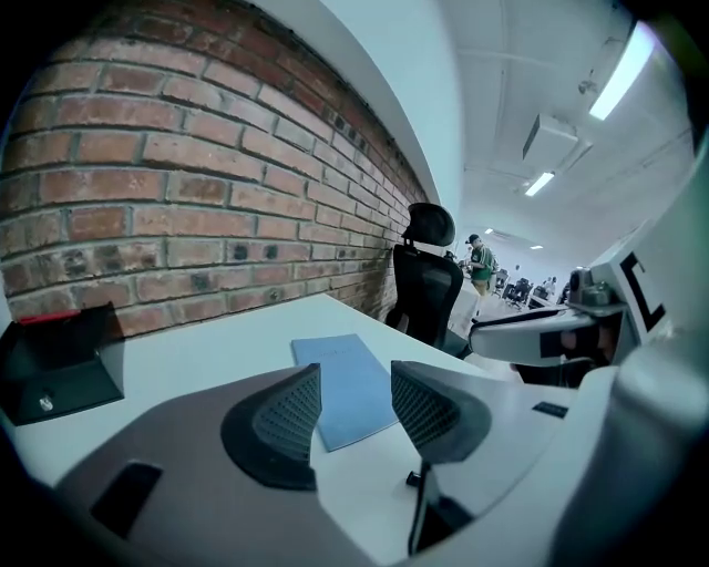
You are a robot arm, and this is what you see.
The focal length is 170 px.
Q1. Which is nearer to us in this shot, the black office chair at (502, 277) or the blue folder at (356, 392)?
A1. blue folder

